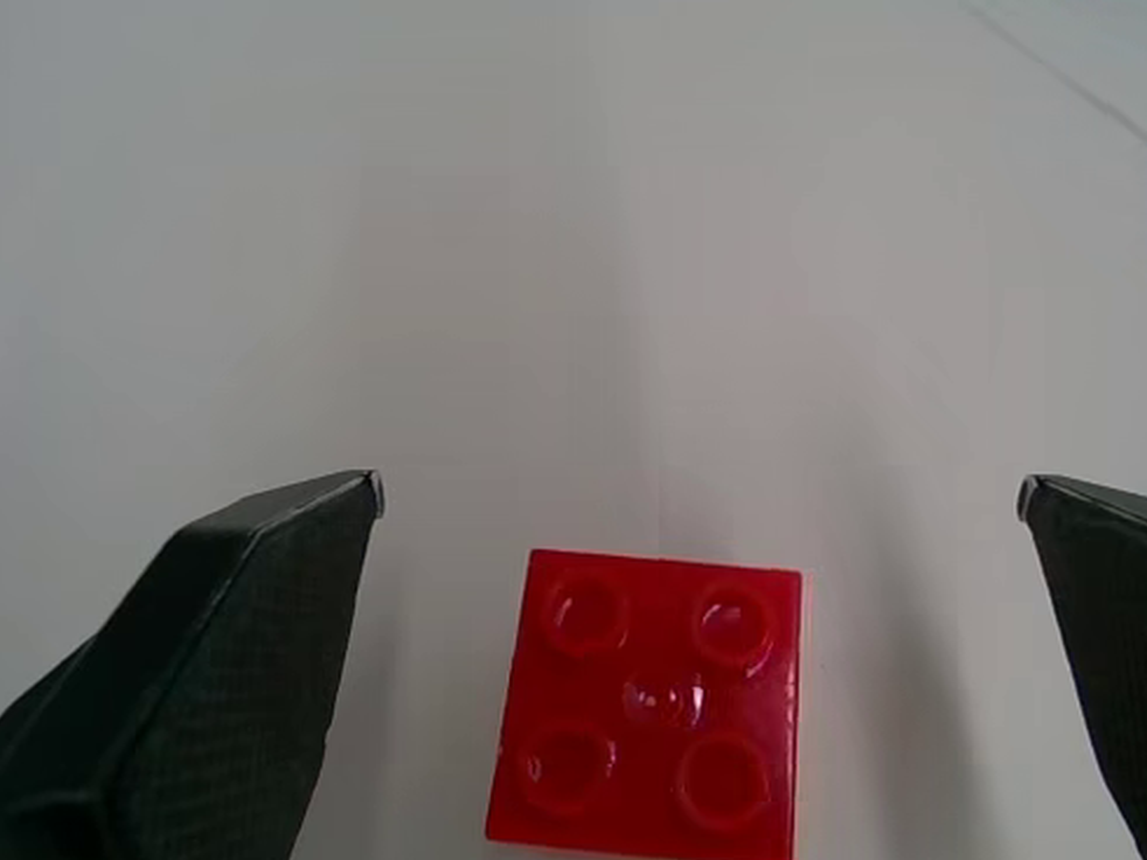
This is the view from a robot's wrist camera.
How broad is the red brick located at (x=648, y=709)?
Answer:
0.029 m
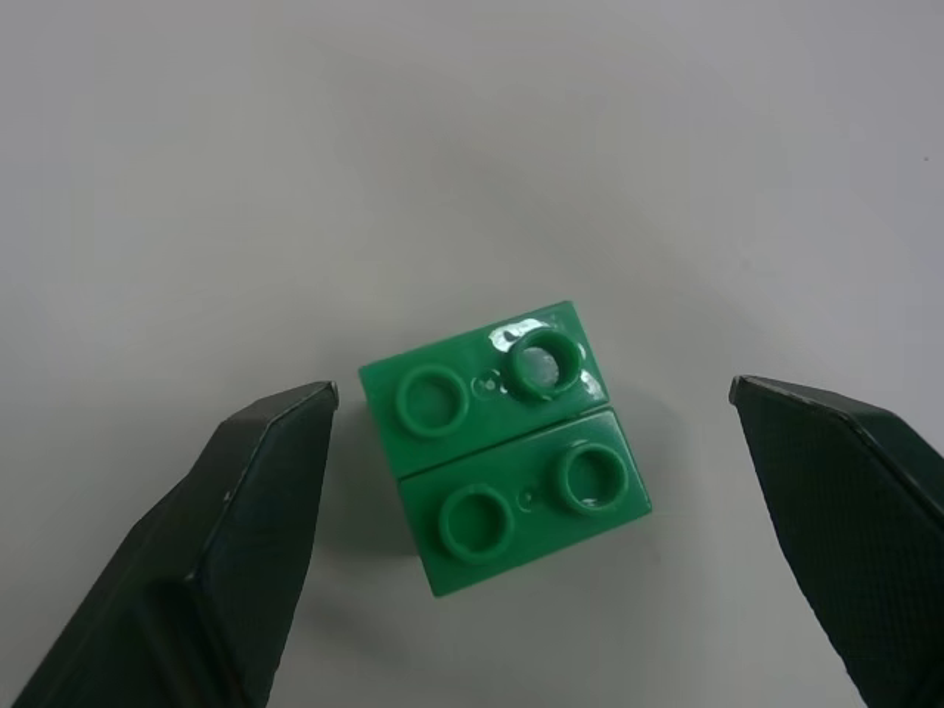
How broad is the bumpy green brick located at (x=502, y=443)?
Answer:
0.019 m
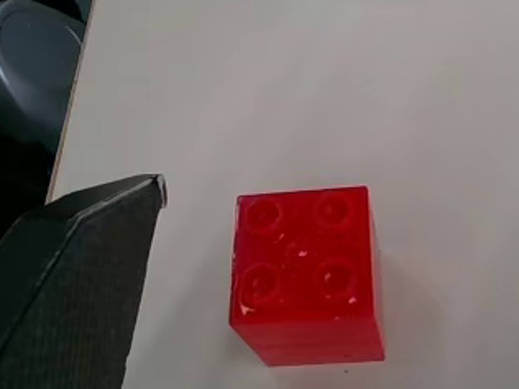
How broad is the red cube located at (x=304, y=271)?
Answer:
0.030 m
